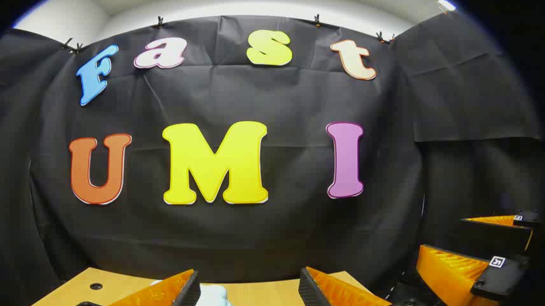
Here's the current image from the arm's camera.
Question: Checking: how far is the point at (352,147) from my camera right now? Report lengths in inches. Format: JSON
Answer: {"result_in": 26.9}

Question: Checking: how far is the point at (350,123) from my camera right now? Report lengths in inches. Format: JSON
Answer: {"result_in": 27.7}

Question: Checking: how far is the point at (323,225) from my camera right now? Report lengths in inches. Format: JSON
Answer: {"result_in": 25.0}

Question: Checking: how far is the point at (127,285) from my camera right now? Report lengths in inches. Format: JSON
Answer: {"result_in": 16.7}

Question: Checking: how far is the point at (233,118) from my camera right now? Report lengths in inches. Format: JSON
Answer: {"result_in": 25.0}

